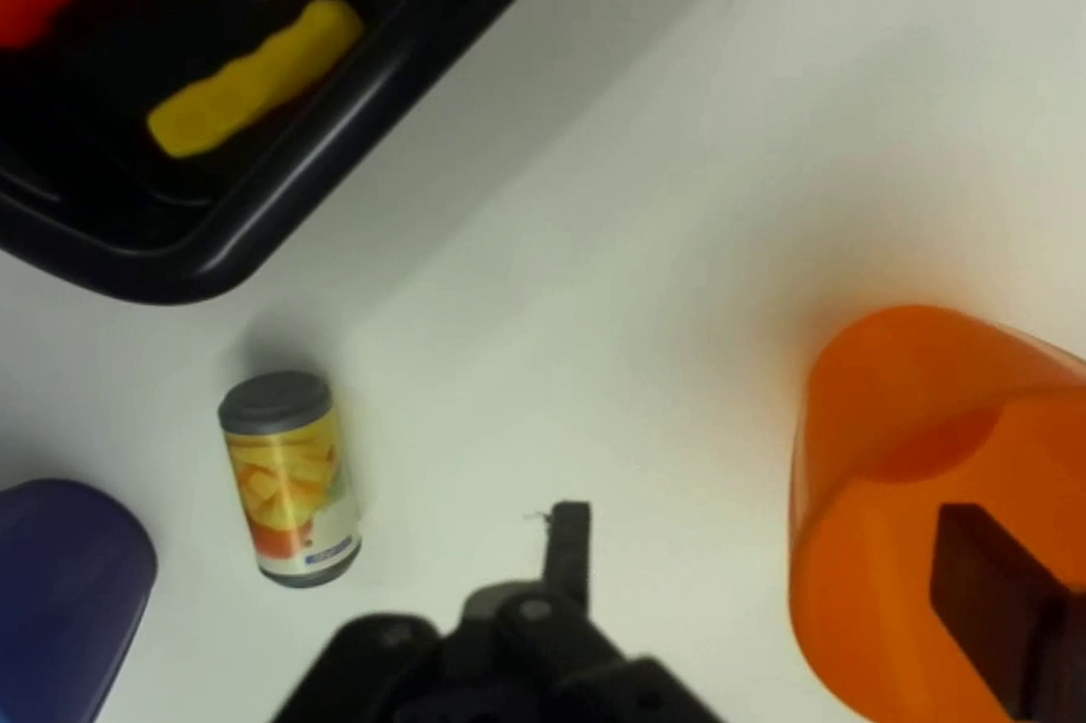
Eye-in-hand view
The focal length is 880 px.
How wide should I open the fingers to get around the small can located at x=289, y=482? The small can located at x=289, y=482 is approximately 3 cm in width.
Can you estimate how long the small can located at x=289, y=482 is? The object referred to as the small can located at x=289, y=482 is roughly 6 cm long.
